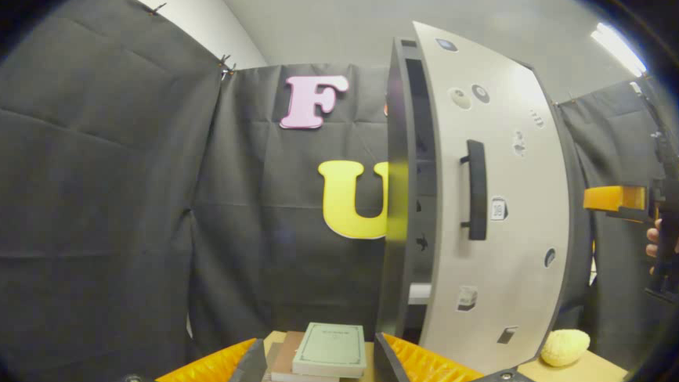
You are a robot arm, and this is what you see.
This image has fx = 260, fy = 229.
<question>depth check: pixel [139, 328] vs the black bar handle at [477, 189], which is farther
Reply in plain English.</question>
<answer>Of pixel [139, 328] and the black bar handle at [477, 189], the one farther from the camera is pixel [139, 328].</answer>
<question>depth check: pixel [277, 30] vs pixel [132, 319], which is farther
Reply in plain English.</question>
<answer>Of pixel [277, 30] and pixel [132, 319], the one farther from the camera is pixel [277, 30].</answer>
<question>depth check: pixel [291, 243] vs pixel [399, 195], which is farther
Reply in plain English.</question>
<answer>Of pixel [291, 243] and pixel [399, 195], the one farther from the camera is pixel [291, 243].</answer>
